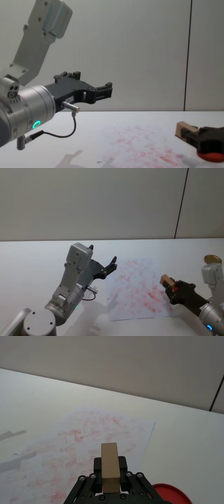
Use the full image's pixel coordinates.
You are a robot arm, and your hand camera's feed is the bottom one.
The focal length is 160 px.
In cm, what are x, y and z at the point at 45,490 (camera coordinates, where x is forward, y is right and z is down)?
(21.8, -9.6, 10.1)

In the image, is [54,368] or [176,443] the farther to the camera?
[54,368]

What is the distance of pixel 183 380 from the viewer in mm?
416

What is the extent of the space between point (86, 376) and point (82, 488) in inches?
18.11

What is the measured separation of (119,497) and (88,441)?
21.1 cm

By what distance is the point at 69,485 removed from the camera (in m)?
0.228

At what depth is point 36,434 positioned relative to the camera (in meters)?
0.324

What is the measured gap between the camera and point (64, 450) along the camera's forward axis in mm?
287

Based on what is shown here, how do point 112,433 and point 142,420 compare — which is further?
point 142,420

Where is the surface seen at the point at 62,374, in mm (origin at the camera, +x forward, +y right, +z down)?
(578, -187, -171)

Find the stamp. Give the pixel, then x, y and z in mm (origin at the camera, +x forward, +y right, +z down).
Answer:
(109, 465), at (152, -2, 44)

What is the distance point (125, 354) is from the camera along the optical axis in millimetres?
447

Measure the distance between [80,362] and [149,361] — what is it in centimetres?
23.0

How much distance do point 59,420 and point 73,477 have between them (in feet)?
0.567

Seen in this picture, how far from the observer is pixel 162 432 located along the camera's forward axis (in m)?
0.341

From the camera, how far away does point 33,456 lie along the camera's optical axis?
27.3 centimetres

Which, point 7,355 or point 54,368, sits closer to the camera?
point 54,368

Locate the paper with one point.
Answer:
(78, 445)

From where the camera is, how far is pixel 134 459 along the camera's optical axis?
27.7 cm
